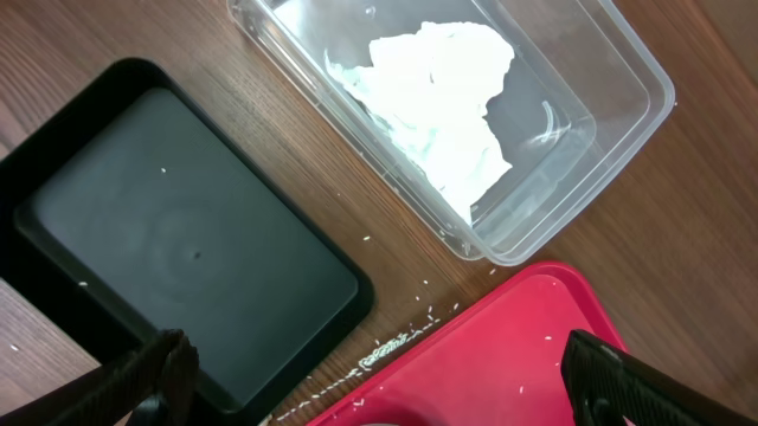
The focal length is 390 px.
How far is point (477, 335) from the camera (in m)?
0.361
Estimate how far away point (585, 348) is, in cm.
8.4
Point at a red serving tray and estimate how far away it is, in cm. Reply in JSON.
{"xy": [477, 376], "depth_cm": 36.3}
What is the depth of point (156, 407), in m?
0.082
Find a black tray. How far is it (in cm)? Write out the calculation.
Pixel: (159, 240)
Endpoints: (39, 130), (293, 386)
Size in the image = √((293 − 39)² + (386 − 130)²) = 361 px
Actual size ≈ 28.0 cm
Depth = focal length × actual size / size in the image = 390 × 28.0 / 361 = 30.2 cm
